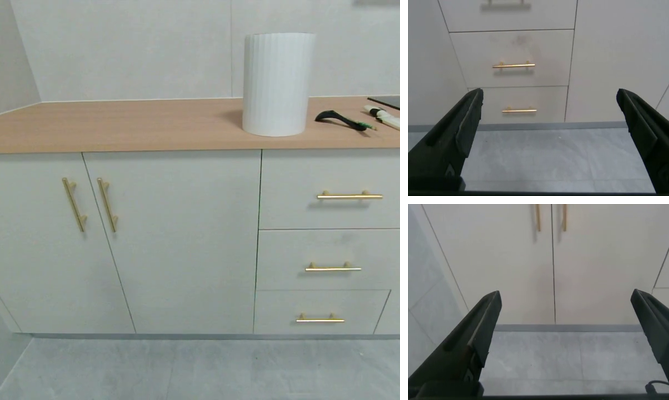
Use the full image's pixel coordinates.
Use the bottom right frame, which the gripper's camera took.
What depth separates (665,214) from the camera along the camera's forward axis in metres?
0.509

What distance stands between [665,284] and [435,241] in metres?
0.869

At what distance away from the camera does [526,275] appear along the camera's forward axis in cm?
69.6

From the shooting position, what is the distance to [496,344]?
0.921 m

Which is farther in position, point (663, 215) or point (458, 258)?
point (458, 258)

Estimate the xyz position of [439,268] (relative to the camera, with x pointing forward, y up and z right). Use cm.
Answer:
(70.2, 12.3, -37.0)

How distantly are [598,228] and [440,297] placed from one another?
622 millimetres

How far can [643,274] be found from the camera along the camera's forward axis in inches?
25.30

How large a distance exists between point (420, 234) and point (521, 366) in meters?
0.635

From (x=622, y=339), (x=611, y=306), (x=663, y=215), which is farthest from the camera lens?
(x=622, y=339)

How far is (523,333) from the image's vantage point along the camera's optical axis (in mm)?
959

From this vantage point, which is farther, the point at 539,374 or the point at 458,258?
the point at 539,374

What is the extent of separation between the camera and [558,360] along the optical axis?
32.44 inches

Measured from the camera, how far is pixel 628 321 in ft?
2.631

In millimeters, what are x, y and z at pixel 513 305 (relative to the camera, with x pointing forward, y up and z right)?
(798, -16, -109)

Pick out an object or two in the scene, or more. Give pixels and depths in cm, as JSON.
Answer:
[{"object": "floor", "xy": [566, 356], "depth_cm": 83.5}]

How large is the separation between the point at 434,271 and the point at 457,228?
0.183 metres

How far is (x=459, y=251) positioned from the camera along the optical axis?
0.660 m
